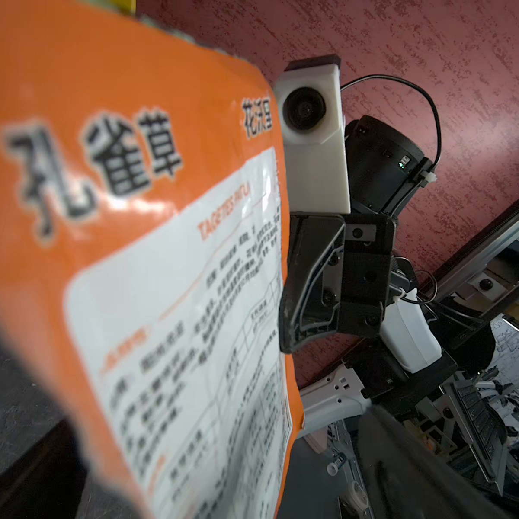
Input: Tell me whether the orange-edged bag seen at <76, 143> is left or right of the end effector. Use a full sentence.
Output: For alignment with the orange-edged bag seen at <76, 143>, the direction of travel is left.
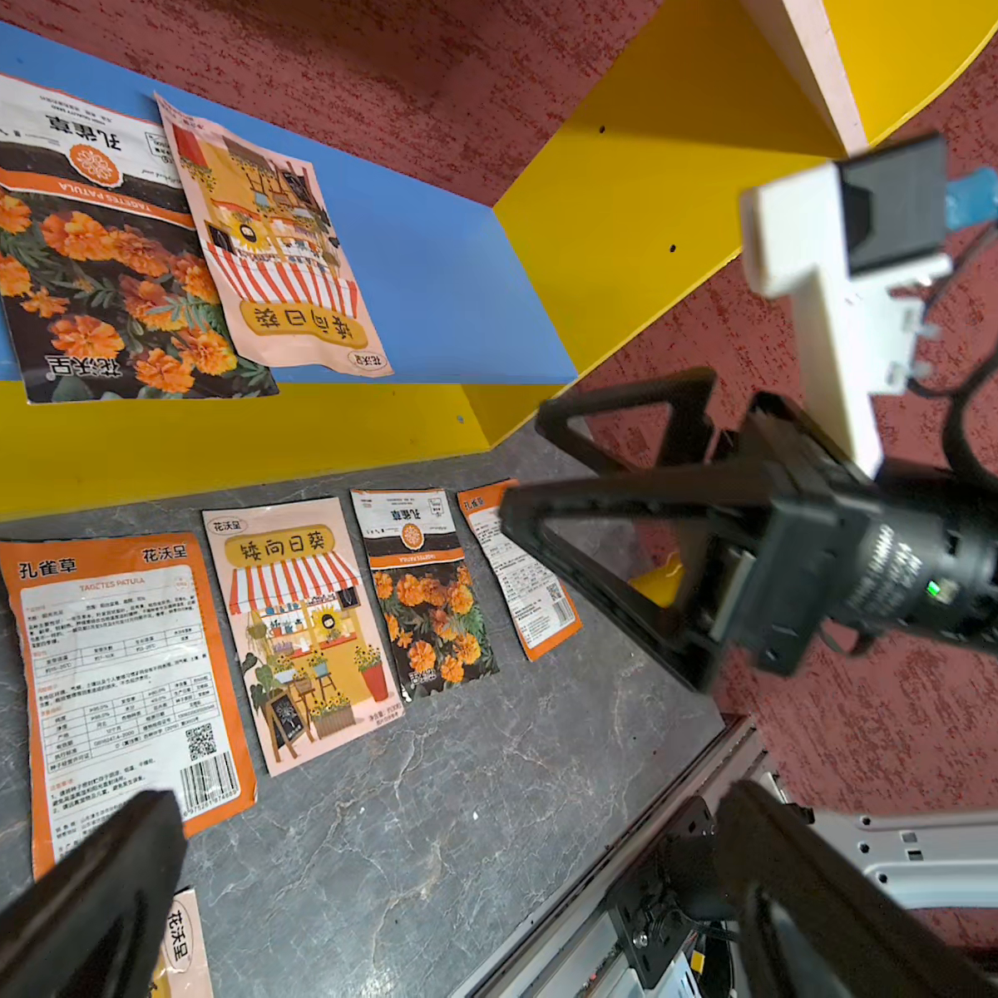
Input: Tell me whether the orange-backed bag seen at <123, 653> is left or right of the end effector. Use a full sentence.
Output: For alignment with the orange-backed bag seen at <123, 653>, the direction of travel is left.
